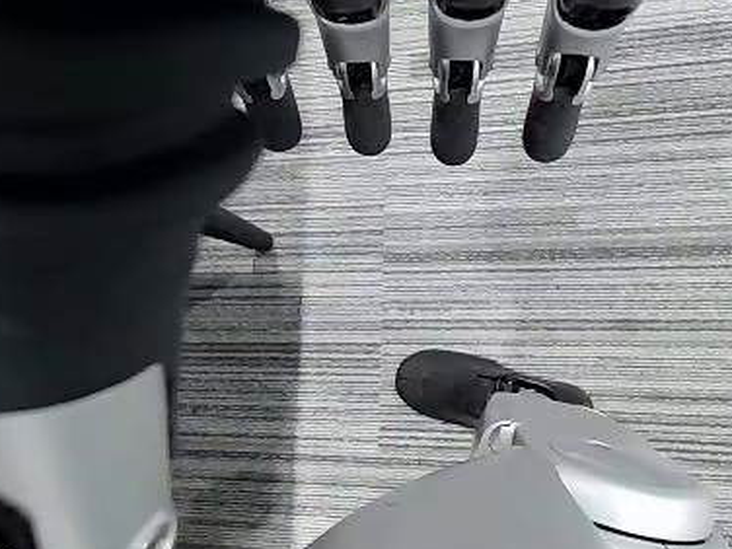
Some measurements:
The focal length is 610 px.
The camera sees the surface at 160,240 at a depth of 2.6 inches.
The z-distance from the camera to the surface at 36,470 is 2.7 inches.
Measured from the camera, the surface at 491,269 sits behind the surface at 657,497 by 14.3 inches.
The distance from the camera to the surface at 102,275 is 2.5 inches.
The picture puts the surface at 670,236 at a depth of 22.1 inches.
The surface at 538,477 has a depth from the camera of 7.9 inches.
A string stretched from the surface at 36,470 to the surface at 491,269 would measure 22.2 inches.
